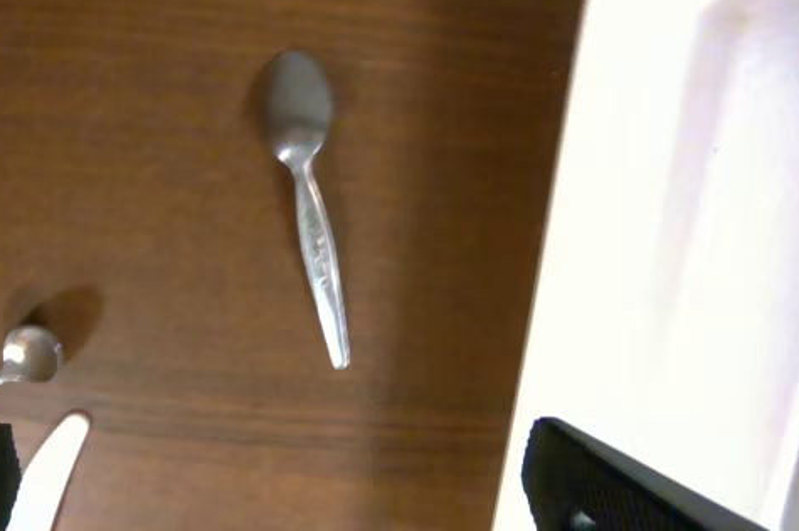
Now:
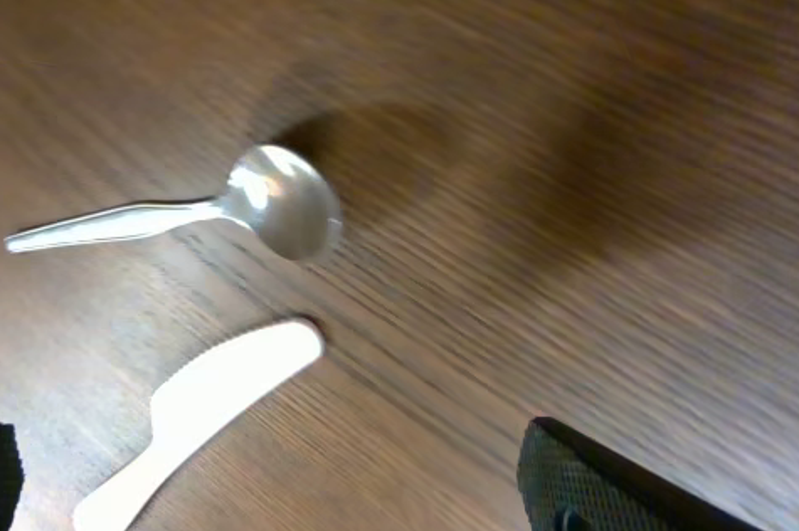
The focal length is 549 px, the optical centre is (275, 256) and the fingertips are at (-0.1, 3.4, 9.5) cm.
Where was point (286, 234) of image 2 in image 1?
[40, 369]
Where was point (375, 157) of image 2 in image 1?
[68, 315]
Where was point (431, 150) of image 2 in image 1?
[92, 302]
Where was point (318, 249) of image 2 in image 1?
[56, 371]
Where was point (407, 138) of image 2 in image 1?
[79, 301]
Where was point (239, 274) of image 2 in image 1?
[26, 410]
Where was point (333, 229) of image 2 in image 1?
[60, 358]
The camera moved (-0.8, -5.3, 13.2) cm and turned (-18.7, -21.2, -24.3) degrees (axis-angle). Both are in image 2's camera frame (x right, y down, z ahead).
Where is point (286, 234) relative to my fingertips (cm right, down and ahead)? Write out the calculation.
Same point in image 1: (40, 369)
Lens distortion: small
Corrected for the turn = (40, 369) rotated by (18.7, 21.2, 24.3) degrees = (265, 132)
Shift in y = 132 - 234 = -102 px
Pixels from centre = 132 - 256 = -124 px
Depth = (focal length * move down - pixels from centre * move ahead) / shift = (549 * (-5.3) - (-124) * 13.2) / (-102) = (-2909.7 - (-1636.8)) / (-102) = -1272.9 / (-102) = 12.5 cm
Right of the camera = (x - centre x) * depth / focal length = (286 - 275) * 12.5 / 549 = 0.3 cm
Down from the camera = (y - centre y) * depth / focal length = (234 - 256) * 12.5 / 549 = -0.5 cm
From the fingertips = (right, down, depth) - fingertips = (0.3, -0.5, 12.5) - (-0.1, 3.4, 9.5) = (0.4, -3.9, 3.0) cm
Would the fingertips close on that exact spot? no
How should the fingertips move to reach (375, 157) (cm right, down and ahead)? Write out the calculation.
Same point in image 1: (68, 315)
Lens distortion: small
Corrected for the turn = (68, 315) rotated by (18.7, 21.2, 24.3) degrees = (305, 92)
Shift in x = 305 - 375 = -70 px
Pixels from centre = 305 - 275 = 30 px
Depth = (focal length * move right - pixels from centre * move ahead) / shift = (549 * (-0.8) - 30 * 13.2) / (-70) = (-439.2 - 396) / (-70) = -835.2 / (-70) = 11.9 cm
Right of the camera = (x - centre x) * depth / focal length = (375 - 275) * 11.9 / 549 = 2.2 cm
Down from the camera = (y - centre y) * depth / focal length = (157 - 256) * 11.9 / 549 = -2.1 cm
From the fingertips = (right, down, depth) - fingertips = (2.2, -2.1, 11.9) - (-0.1, 3.4, 9.5) = (2.3, -5.5, 2.4) cm
Would the fingertips close on that exact spot? no
